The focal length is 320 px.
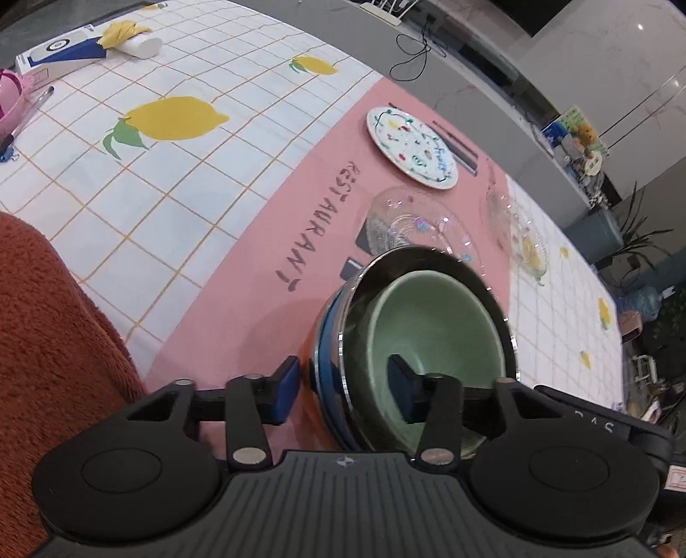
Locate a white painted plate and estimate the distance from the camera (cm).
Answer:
(410, 148), 38.1 cm

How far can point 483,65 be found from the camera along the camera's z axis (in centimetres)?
122.6

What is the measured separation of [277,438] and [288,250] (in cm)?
13.8

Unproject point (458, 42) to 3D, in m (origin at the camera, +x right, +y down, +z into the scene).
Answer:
(0.573, -1.219, 1.175)

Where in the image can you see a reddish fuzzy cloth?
[52, 309]

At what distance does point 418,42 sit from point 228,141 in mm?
1289

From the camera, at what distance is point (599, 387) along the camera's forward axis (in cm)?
42.6

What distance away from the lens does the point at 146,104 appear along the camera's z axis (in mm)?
233

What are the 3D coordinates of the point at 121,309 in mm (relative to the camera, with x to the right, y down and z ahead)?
(-141, 15, 168)

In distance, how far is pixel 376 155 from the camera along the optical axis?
348 millimetres

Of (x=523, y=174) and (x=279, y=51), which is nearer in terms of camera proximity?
(x=279, y=51)

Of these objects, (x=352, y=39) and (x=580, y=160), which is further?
(x=580, y=160)

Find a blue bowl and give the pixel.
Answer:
[326, 338]

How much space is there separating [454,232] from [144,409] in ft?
1.151

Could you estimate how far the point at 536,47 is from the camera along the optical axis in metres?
1.010

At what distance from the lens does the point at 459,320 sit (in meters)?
0.181

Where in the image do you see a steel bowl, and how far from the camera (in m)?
(386, 266), 0.157 m

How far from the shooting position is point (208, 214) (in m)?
0.224

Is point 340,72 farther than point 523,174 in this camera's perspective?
No

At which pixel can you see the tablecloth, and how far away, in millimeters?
[257,241], 235 millimeters

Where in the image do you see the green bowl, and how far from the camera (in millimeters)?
(433, 326), 186 millimeters

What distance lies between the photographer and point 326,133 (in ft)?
1.062

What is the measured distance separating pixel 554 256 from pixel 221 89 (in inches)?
23.11
